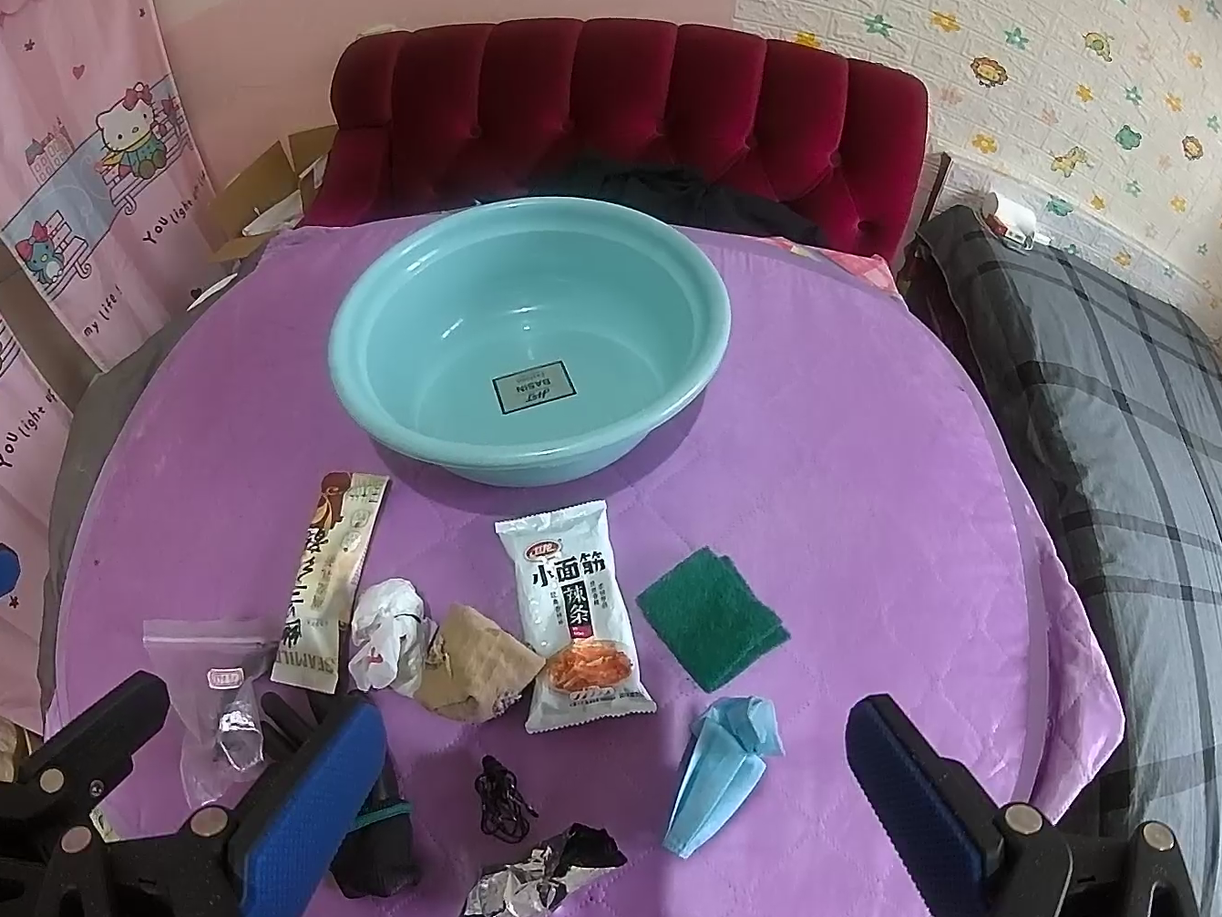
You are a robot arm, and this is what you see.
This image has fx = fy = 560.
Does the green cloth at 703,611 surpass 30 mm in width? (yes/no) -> yes
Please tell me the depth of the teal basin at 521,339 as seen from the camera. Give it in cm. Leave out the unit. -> 44.2
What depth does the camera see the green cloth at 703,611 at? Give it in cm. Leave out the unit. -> 33.2
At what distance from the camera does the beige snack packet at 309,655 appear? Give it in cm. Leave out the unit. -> 30.4
